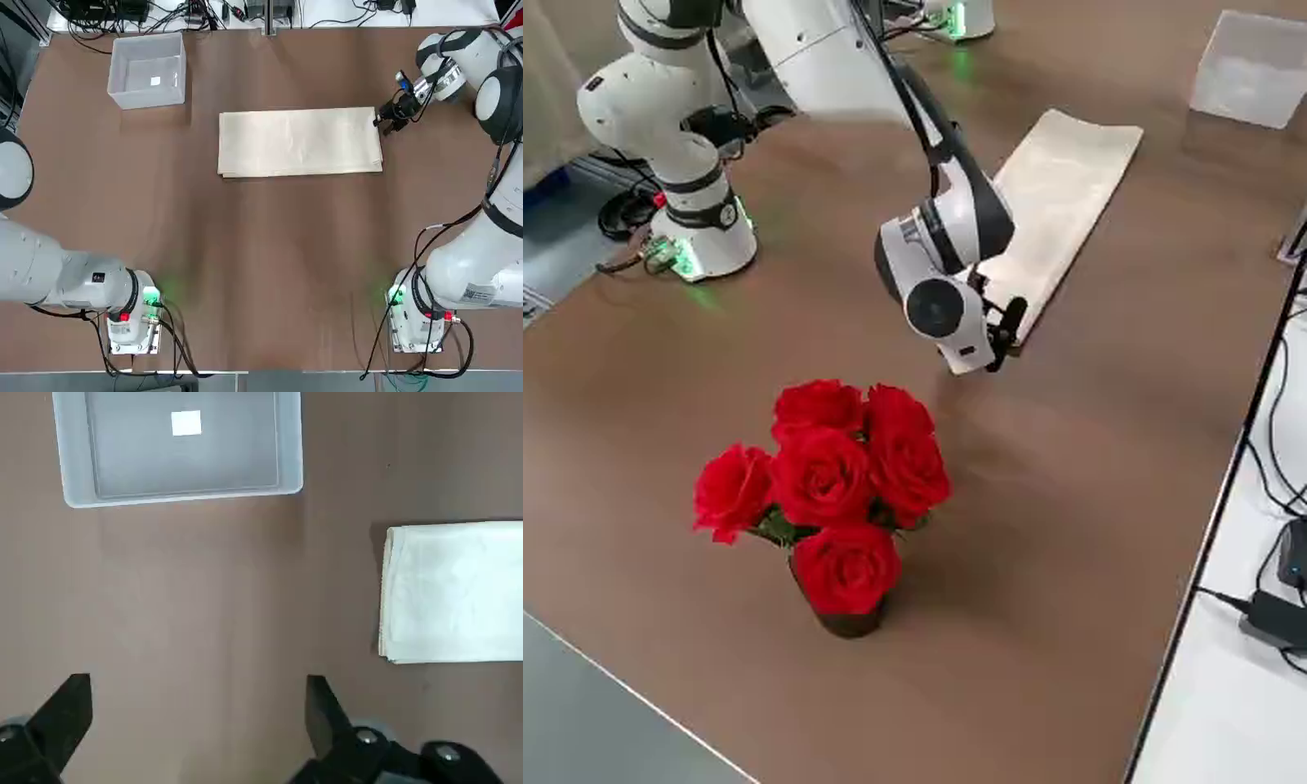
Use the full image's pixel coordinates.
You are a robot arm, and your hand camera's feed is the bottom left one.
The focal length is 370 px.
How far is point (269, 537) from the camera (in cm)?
60.4
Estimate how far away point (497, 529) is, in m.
0.600
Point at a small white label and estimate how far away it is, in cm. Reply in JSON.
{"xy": [186, 421], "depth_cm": 57.8}
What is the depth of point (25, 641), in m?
0.622
